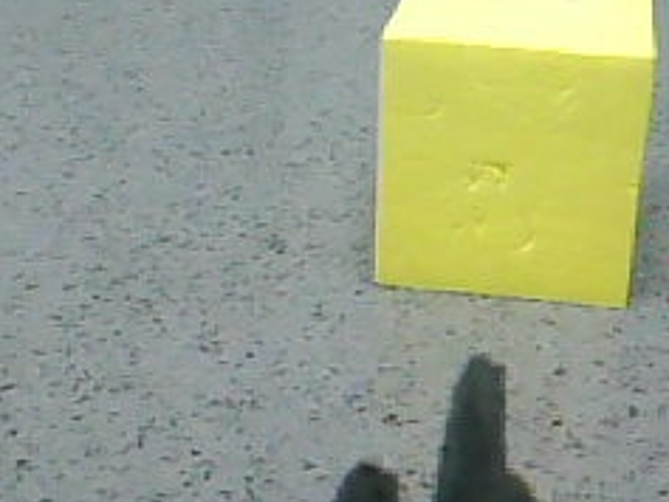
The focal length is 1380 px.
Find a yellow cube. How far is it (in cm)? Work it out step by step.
Position in the image: (517, 136)
Edge pixels: (380, 125), (644, 147)
Apparent span = √((644 - 380)² + (147 - 125)²) = 265 px
True span ≈ 5.9 cm
Depth = focal length × true span / apparent span = 1380 × 5.9 / 265 = 30.7 cm
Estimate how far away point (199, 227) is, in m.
0.352
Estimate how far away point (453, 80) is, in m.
0.303
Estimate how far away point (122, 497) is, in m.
0.249
